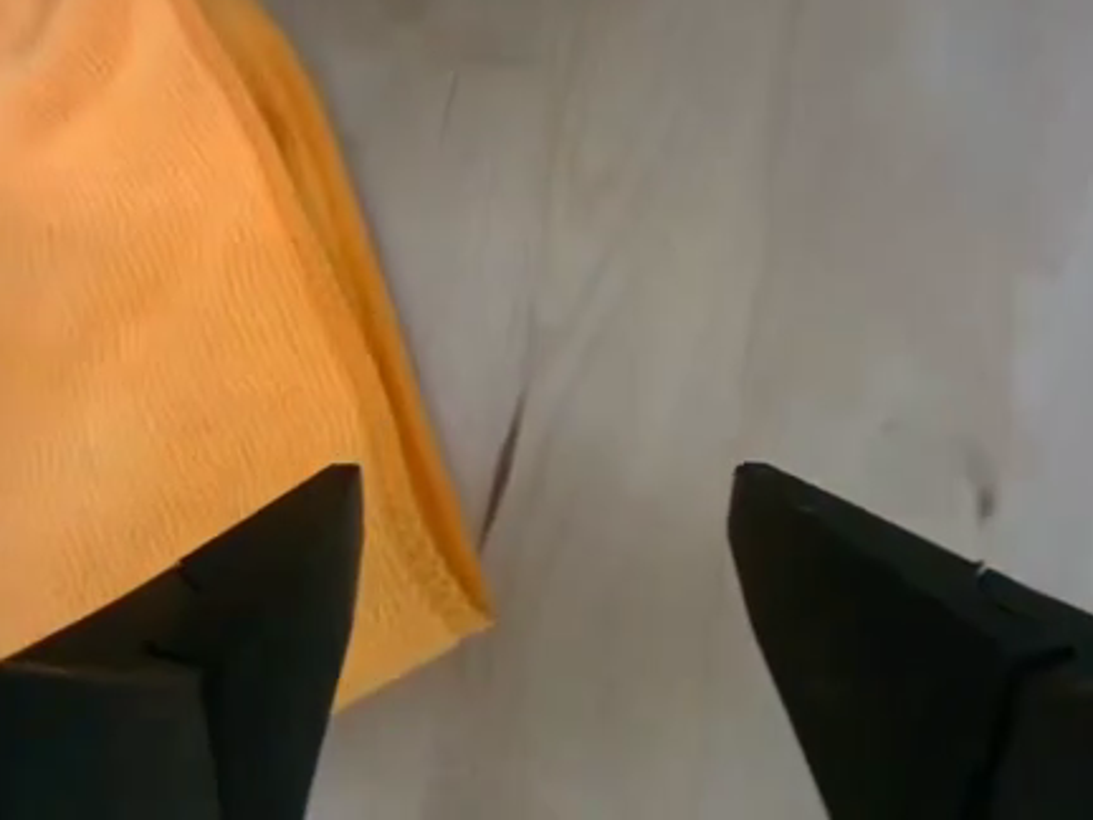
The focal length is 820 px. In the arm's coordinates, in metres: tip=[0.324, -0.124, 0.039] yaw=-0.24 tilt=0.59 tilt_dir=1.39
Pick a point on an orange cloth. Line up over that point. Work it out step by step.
Orange cloth: at (24, 335)
Going straight down, the gripper lands at: (531, 533)
Gap right in the picture ≈ -0.098 m
Gap up in the picture ≈ 0.037 m
Picture right, in the arm's axes = (cos(yaw), sin(yaw)) = (cos(-0.24), sin(-0.24)) = (0.971, -0.238)
Picture up, in the arm's axes = (-sin(yaw), cos(yaw)) = (0.238, 0.971)
Move = gap right × picture right + gap up × picture up = -0.098 × (0.971, -0.238) + 0.037 × (0.238, 0.971) = (-0.086, 0.059) m
Goal = tip + move = (0.324, -0.124) + (-0.086, 0.059) = (0.238, -0.065) m
Distance to move = √((-0.086)² + 0.059²) = 0.104 m
Lined up to begin with (within 0.02 m)? 0.104 ≥ 0.02, so no
